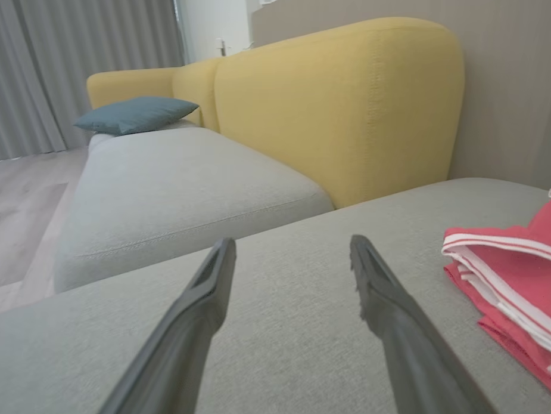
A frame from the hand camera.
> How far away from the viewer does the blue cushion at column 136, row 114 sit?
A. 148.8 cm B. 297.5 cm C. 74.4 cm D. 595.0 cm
A
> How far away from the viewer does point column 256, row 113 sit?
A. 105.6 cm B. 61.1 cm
A
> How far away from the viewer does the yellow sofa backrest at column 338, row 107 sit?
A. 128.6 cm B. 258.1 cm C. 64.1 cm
C
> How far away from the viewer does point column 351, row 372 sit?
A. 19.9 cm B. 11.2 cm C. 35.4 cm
A
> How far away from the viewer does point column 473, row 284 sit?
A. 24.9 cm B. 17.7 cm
A
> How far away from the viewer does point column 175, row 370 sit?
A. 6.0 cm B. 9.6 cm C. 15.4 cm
A
